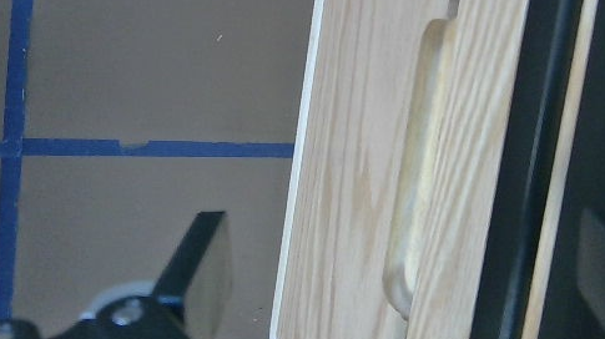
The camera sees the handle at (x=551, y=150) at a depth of 0.14 metres.
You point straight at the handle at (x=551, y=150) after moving 0.03 metres to the right and 0.03 metres up.
